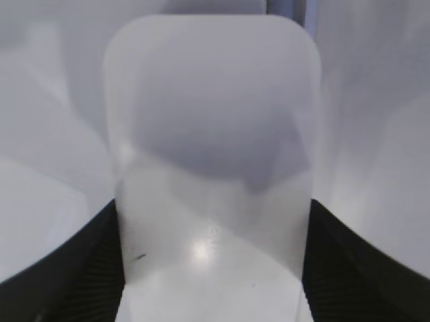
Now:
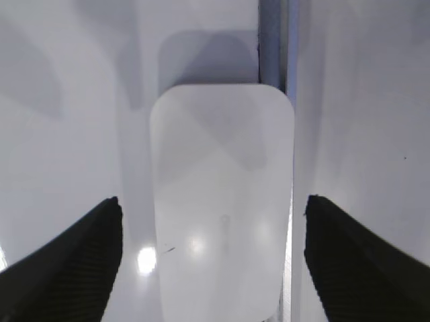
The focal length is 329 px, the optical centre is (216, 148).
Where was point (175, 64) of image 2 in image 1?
[154, 9]
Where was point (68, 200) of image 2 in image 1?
[11, 186]
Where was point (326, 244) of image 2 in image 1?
on the gripper
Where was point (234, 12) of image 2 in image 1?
out of view
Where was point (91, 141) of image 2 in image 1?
[41, 108]
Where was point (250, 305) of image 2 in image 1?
out of view
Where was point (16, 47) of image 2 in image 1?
out of view
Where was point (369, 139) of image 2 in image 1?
[391, 123]
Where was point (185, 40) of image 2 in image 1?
out of view
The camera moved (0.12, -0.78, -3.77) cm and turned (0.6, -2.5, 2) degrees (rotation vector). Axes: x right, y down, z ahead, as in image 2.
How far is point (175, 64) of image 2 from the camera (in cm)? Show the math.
In image 1: (154, 9)
Lens distortion: small
With the camera's turn undone = (154, 9) rotated by (-0.6, 2.5, -2) degrees = (164, 16)
Parallax in y = 16 − 64 = -48 px
Pixels from centre = 16 − 148 = -132 px
Depth = (focal length × move down − pixels from centre × move ahead) / parallax = (329 × (-0.78) − (-132) × (-3.77)) / (-48) = (-256.62 − 497.64) / (-48) = -754.26 / (-48) = 15.7 cm
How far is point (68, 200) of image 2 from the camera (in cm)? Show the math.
In image 1: (11, 186)
Lens distortion: small
With the camera's turn undone = (11, 186) rotated by (-0.6, 2.5, -2) degrees = (32, 195)
Parallax in x = 32 − 68 = -36 px
Pixels from centre = 32 − 216 = -184 px
Depth = (focal length × move right − pixels from centre × move ahead) / parallax = (329 × 0.12 − (-184) × (-3.77)) / (-36) = (39.48 − 693.68) / (-36) = -654.2 / (-36) = 18.2 cm
